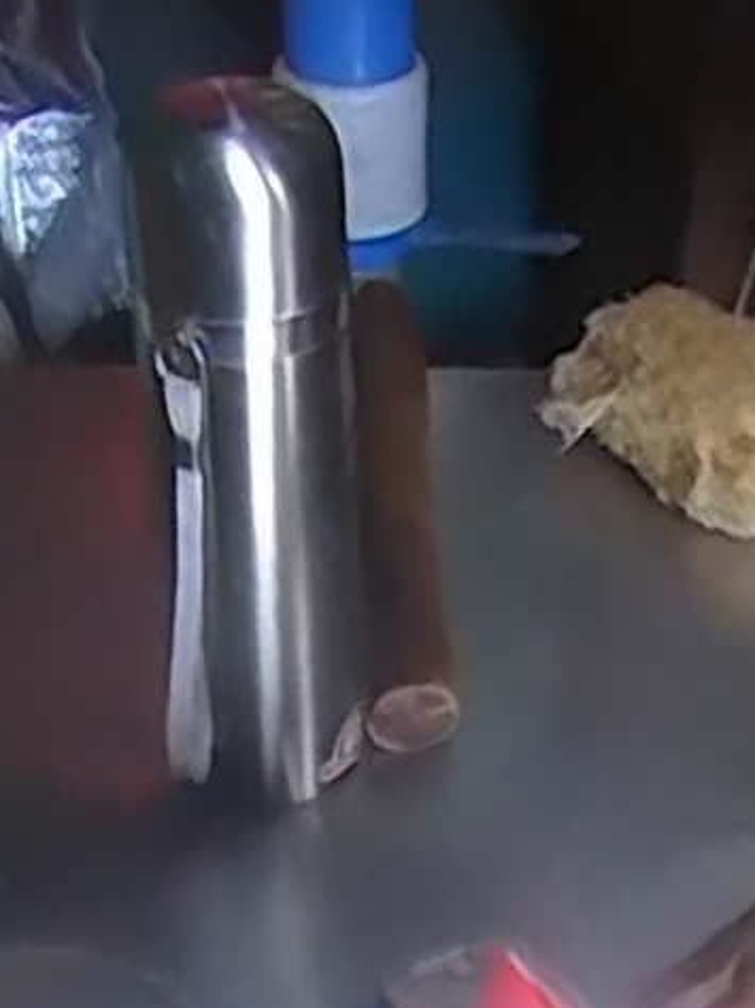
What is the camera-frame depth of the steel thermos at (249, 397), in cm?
50.8
